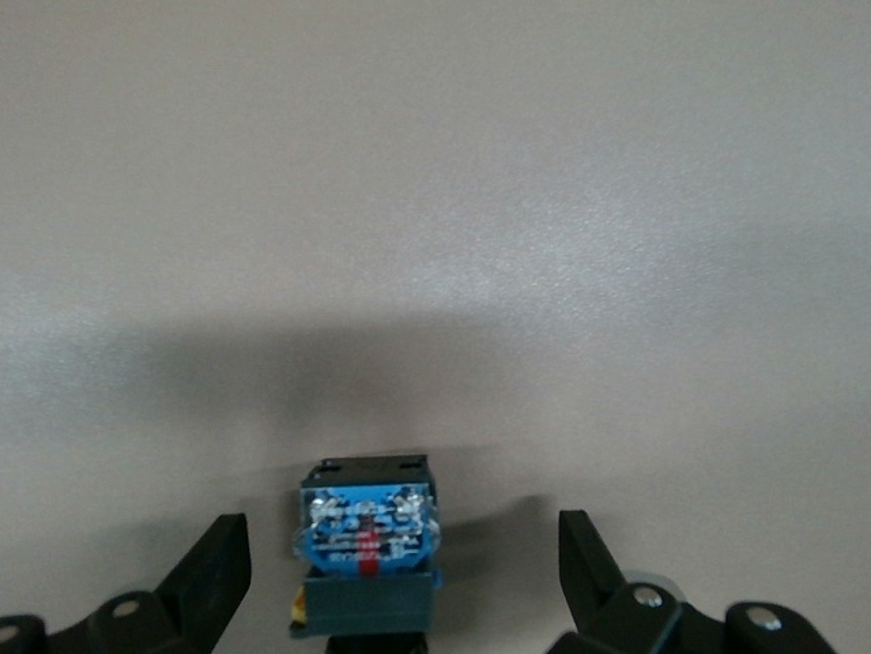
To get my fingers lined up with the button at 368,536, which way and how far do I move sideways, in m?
left 0.007
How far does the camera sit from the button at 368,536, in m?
0.133
